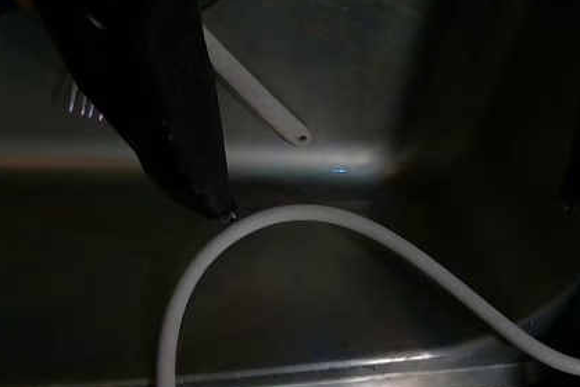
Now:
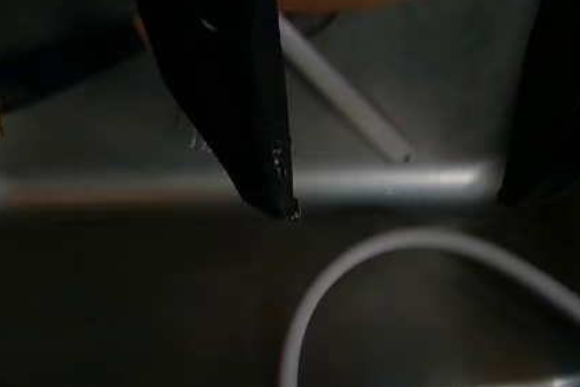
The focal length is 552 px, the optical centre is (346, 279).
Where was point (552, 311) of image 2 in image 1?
[433, 286]
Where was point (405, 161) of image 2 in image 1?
[301, 141]
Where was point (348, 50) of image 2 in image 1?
[240, 27]
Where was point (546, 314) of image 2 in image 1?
[426, 288]
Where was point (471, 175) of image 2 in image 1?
[366, 156]
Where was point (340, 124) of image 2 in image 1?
[234, 100]
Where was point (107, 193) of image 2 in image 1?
out of view
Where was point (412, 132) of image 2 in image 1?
[307, 112]
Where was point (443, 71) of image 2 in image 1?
[335, 53]
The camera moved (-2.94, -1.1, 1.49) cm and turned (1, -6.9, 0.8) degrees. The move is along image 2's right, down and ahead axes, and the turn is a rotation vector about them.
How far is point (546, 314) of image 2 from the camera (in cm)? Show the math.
Same point in image 1: (426, 288)
Lens distortion: small
Without the rotation = (426, 288) rotated by (-1, 6.9, -0.8) degrees = (496, 296)
Disparity in x = 496 − 546 = -50 px
Pixels from centre = 496 − 346 = 150 px
Depth = (focal length × move right − pixels from centre × move ahead) ÷ disparity = (552 × (-2.94) − 150 × 1.49) ÷ (-50) = (-1622.88 − 223.5) ÷ (-50) = -1846.38 ÷ (-50) = 36.9 cm
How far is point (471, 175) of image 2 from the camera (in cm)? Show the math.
Same point in image 1: (366, 156)
Lens distortion: small
Without the rotation = (366, 156) rotated by (-1, 6.9, -0.8) degrees = (431, 164)
Disparity in x = 431 − 471 = -40 px
Pixels from centre = 431 − 346 = 85 px
Depth = (focal length × move right − pixels from centre × move ahead) ÷ disparity = (552 × (-2.94) − 85 × 1.49) ÷ (-40) = (-1622.88 − 126.65) ÷ (-40) = -1749.53 ÷ (-40) = 43.7 cm
